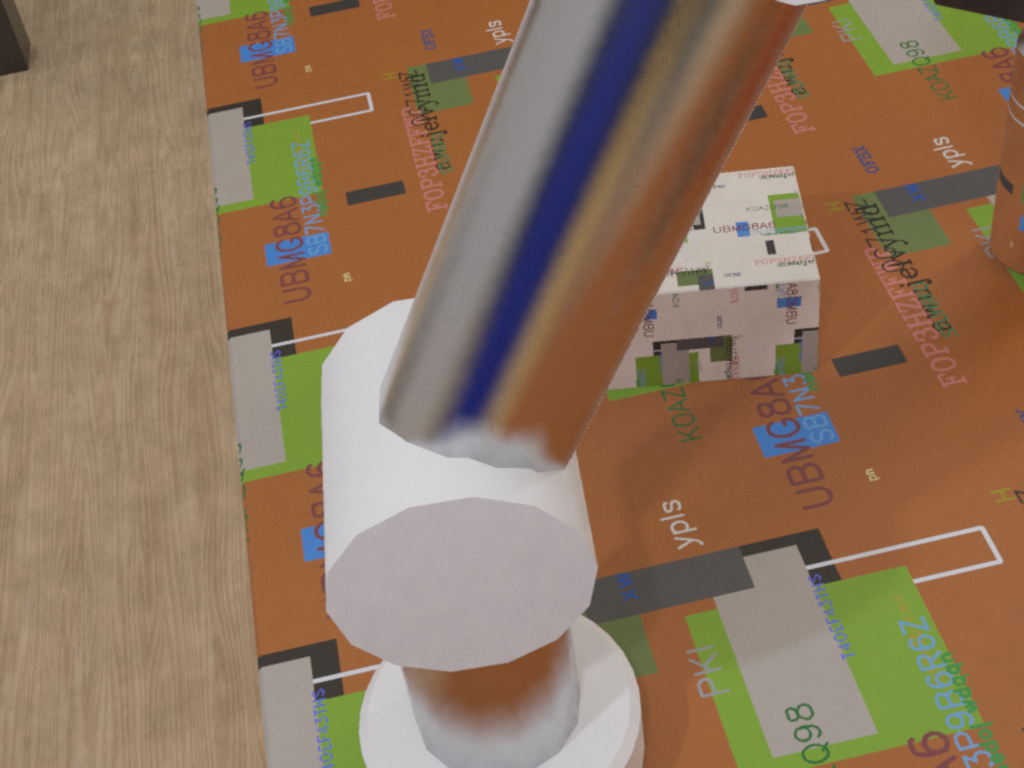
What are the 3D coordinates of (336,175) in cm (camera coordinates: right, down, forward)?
(-10.9, -13.0, 95.1)

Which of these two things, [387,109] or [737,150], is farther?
[387,109]

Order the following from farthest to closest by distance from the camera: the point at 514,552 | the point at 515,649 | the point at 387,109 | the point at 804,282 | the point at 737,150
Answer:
the point at 387,109, the point at 737,150, the point at 804,282, the point at 515,649, the point at 514,552

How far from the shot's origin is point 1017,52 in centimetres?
74.3

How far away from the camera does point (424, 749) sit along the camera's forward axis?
609mm

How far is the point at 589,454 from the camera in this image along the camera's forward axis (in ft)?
2.493

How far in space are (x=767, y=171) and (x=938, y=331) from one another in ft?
0.399

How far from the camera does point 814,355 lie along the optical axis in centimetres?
77.4

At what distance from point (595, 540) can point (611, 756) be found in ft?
0.467

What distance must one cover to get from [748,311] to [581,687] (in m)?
0.224

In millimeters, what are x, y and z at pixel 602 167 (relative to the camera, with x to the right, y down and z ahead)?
(24, -57, 400)

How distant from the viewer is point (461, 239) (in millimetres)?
439

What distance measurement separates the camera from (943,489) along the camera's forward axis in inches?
28.30

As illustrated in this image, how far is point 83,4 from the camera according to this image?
10.024 ft

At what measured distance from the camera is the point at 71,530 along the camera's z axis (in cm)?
204.4

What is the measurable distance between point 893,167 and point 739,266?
194 millimetres

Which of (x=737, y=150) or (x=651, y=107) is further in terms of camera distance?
(x=737, y=150)

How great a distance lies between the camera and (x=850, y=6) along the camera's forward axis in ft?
3.350

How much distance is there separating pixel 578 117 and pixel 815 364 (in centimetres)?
41.2

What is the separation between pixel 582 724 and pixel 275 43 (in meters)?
0.624

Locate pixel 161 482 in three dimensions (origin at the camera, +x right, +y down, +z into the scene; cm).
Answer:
(-47.9, 13.4, 208.9)

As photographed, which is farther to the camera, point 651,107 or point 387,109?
point 387,109

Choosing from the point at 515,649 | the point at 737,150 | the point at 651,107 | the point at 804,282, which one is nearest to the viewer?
the point at 651,107
